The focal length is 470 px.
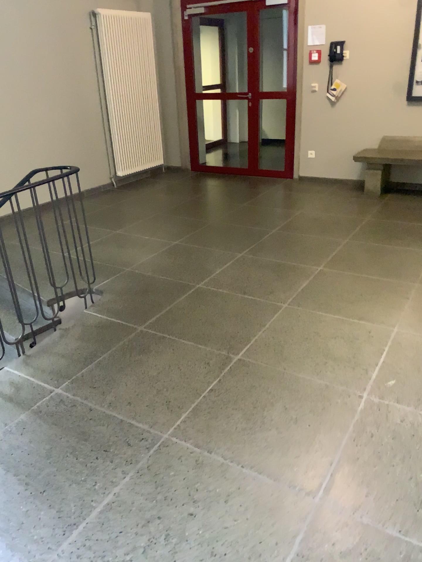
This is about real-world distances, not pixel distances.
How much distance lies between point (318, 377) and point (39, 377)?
4.80 ft

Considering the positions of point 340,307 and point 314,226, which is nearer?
point 340,307

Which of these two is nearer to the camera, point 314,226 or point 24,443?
point 24,443

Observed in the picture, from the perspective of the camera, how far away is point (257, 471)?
6.03 ft

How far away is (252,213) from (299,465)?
11.2 feet

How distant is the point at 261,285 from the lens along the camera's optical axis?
3.38 m

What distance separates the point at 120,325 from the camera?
2.95m

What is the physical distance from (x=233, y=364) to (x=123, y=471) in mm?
857

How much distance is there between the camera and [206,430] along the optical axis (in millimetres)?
2068

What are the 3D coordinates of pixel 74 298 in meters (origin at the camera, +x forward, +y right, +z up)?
(3.26, -0.95, -0.17)

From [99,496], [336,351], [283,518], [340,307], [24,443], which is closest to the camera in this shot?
[283,518]

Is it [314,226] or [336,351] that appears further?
[314,226]

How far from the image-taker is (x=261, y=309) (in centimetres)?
305

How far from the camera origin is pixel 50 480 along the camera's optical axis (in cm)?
185

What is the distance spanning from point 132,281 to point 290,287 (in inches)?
46.5

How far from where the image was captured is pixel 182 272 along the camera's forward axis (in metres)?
3.65

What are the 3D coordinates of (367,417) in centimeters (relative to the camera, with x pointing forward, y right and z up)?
(209, 70, -64)

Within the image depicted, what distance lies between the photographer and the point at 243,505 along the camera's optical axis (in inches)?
67.2

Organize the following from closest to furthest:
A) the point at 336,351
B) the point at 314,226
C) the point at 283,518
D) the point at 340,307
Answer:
1. the point at 283,518
2. the point at 336,351
3. the point at 340,307
4. the point at 314,226

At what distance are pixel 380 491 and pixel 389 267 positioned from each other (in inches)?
84.0

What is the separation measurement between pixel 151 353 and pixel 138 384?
28cm

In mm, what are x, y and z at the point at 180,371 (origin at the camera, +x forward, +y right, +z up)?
(2488, -159, -514)

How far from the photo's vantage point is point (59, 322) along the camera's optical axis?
10.1 ft
